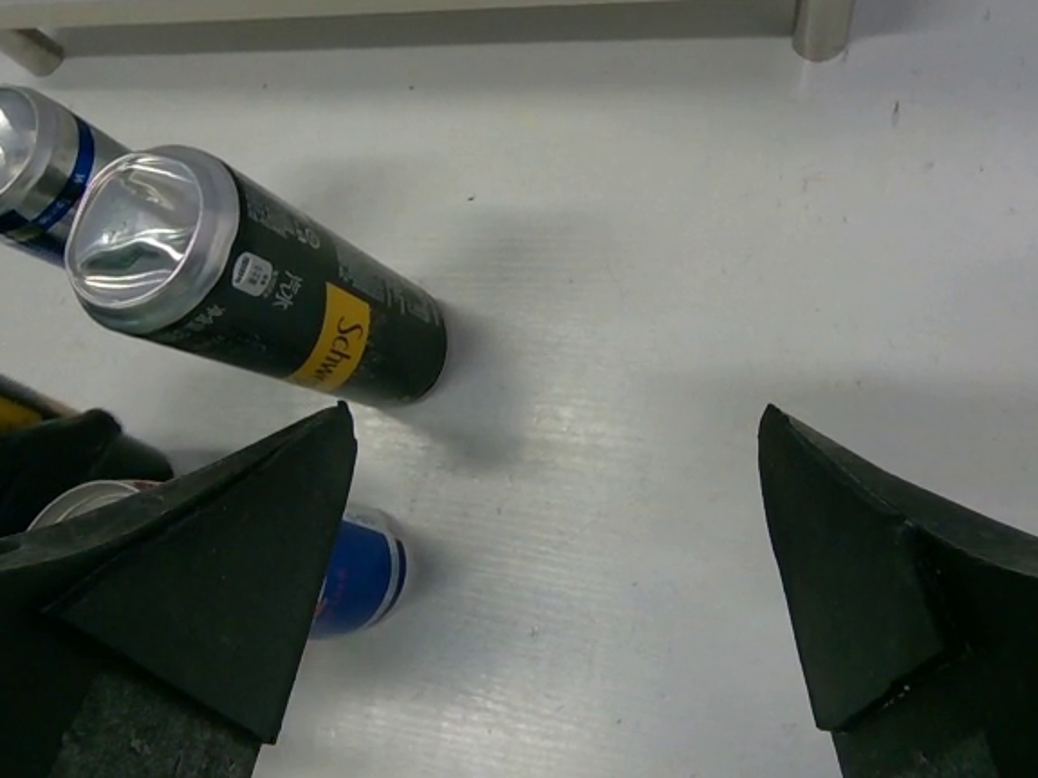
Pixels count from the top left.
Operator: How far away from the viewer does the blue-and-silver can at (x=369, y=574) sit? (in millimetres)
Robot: approx. 266 millimetres
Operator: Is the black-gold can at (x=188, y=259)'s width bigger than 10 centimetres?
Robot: nope
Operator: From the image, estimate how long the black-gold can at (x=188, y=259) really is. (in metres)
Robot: approx. 0.142 metres
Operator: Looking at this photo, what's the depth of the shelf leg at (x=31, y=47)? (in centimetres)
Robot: approx. 41.9 centimetres
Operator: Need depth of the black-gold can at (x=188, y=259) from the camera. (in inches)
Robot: approx. 7.2 inches
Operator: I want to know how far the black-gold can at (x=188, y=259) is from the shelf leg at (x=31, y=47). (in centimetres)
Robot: approx. 35.9 centimetres
